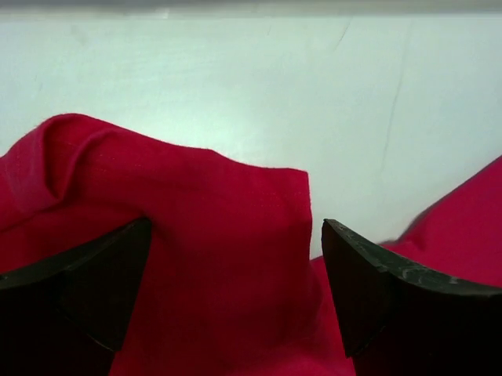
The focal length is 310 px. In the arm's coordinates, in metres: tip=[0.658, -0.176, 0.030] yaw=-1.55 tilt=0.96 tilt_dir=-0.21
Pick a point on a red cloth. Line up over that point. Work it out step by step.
Red cloth: pixel (234, 301)
Spot straight below the gripper: (234, 225)
Offset right in the picture ~ 0.000 m
Offset up in the picture ~ -0.036 m
Picture right, in the arm's axes = (cos(yaw), sin(yaw)) = (cos(-1.55), sin(-1.55)) = (0.021, -1.000)
Picture up, in the arm's axes = (-sin(yaw), cos(yaw)) = (1.000, 0.021)
Move = offset right * picture right + offset up * picture up = 0.000 * (0.021, -1.000) + (-0.036) * (1.000, 0.021) = (-0.036, -0.001) m
Target = tip + move = (0.658, -0.176) + (-0.036, -0.001) = (0.622, -0.177) m
Length of the move = sqrt((-0.036)**2 + (-0.001)**2) = 0.036 m
Lined up before the move (within 0.02 m)? 0.036 >= 0.02, so no
